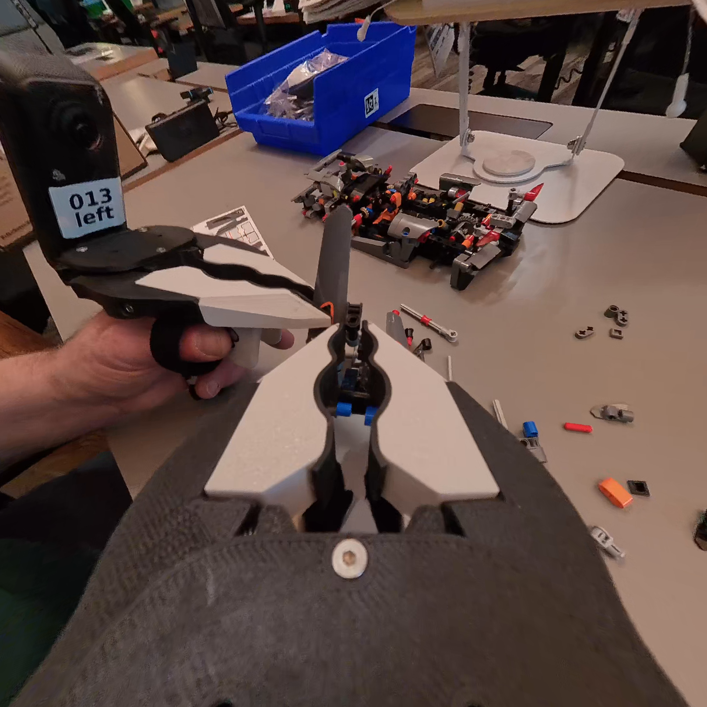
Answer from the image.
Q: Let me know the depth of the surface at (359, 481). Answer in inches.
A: 8.2 in
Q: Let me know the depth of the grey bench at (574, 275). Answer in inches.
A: 11.0 in
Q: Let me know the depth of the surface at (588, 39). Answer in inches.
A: 79.6 in
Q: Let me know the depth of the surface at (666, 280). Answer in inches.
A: 10.3 in
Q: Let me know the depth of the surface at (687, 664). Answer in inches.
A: 5.5 in
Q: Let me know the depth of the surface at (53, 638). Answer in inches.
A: 7.0 in
